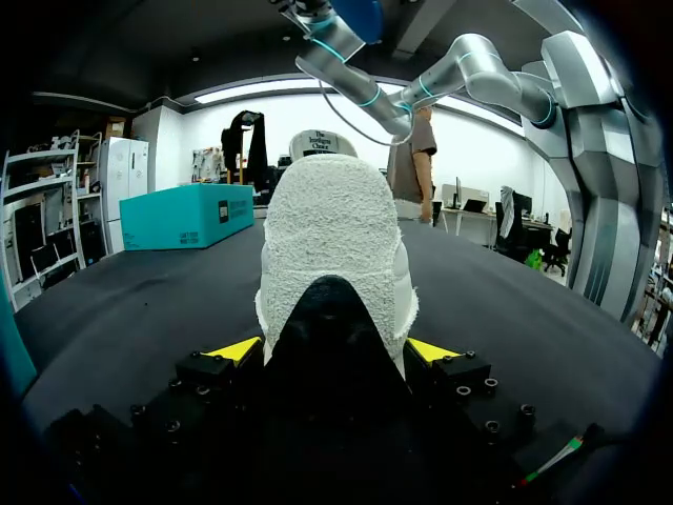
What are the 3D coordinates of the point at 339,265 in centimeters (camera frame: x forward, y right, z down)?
(7.1, 0.1, 0.2)

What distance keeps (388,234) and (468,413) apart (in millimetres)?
64

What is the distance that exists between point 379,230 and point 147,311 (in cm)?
23.9

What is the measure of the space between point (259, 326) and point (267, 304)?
0.348 ft

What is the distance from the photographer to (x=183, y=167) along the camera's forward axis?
2890 millimetres

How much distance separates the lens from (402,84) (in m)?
2.307

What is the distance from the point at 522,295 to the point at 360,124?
3306 mm

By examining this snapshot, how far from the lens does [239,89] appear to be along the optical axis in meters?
2.256

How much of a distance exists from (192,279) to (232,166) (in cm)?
242.2

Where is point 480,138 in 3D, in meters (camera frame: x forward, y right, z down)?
(2.838, 2.523, -2.079)

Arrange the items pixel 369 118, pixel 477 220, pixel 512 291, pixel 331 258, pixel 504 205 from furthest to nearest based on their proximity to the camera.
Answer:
pixel 477 220 > pixel 369 118 > pixel 504 205 > pixel 512 291 > pixel 331 258

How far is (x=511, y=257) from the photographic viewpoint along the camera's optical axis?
213.5cm

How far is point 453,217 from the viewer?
2.958 m

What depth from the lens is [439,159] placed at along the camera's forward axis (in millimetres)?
2978

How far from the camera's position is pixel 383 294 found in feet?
0.244

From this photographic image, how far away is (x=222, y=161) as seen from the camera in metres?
2.920

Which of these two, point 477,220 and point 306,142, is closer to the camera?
point 306,142

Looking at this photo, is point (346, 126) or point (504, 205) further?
point (346, 126)

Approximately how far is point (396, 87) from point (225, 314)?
3391 mm

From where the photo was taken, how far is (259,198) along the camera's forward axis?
2.638 meters

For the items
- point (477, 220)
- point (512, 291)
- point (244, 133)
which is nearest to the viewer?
point (512, 291)

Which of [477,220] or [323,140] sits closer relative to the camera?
[323,140]

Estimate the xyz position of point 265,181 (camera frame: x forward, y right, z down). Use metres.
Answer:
(2.315, -0.780, -0.861)
